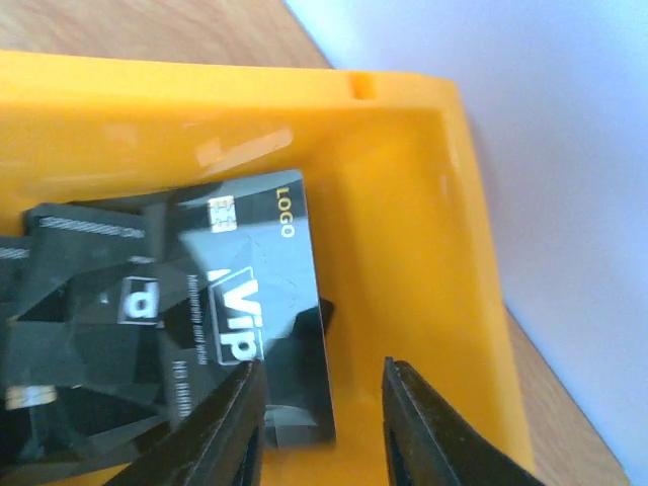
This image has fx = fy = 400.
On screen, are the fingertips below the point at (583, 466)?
no
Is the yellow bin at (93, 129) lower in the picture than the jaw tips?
no
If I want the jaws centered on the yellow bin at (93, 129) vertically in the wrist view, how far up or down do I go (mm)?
up by 57 mm
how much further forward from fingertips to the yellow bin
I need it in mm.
11 mm
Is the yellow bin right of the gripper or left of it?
left
